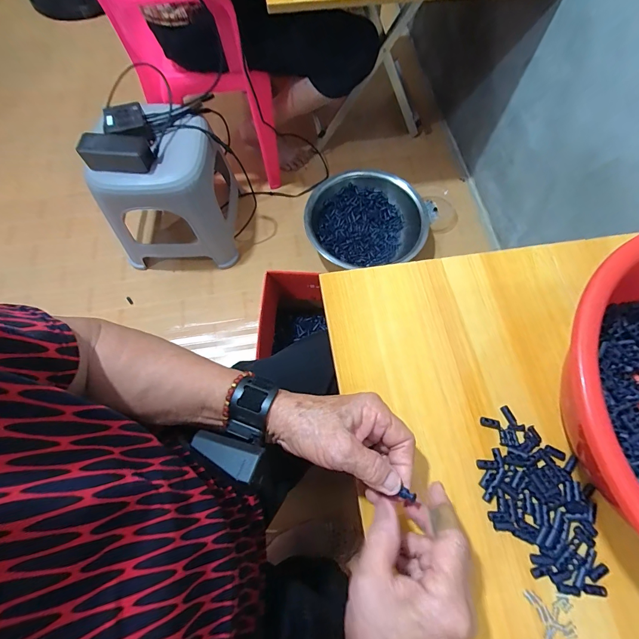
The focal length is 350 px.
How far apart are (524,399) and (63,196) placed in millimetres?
1357

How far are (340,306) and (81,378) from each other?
0.880 ft

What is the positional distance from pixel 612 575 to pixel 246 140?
49.68 inches

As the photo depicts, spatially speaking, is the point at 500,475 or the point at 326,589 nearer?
the point at 500,475

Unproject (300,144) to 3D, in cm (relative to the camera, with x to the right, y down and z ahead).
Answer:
(-6.2, -57.8, 115.7)

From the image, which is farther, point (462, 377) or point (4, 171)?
point (4, 171)

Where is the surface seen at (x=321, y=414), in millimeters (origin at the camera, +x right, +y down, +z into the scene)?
(2, 79, 292)

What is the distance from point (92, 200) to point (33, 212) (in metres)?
0.212

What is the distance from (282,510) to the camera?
73.9 cm

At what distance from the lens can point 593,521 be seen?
0.333 m

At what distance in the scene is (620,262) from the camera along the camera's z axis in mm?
310

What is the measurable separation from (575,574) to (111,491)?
0.405 metres

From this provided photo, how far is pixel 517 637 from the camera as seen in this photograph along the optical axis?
1.007 feet

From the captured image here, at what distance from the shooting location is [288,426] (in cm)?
29.5

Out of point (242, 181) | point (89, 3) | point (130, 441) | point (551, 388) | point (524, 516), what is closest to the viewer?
point (130, 441)

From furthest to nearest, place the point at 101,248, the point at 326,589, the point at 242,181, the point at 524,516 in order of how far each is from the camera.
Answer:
the point at 242,181 → the point at 101,248 → the point at 326,589 → the point at 524,516

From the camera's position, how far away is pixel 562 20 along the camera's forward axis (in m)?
0.721

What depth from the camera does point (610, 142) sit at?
649 millimetres

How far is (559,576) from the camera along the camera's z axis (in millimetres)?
318

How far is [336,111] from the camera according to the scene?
1.055 meters

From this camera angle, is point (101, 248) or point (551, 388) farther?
point (101, 248)

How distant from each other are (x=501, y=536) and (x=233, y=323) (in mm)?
772

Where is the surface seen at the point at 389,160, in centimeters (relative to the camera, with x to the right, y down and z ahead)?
(24.1, -54.4, 120.0)
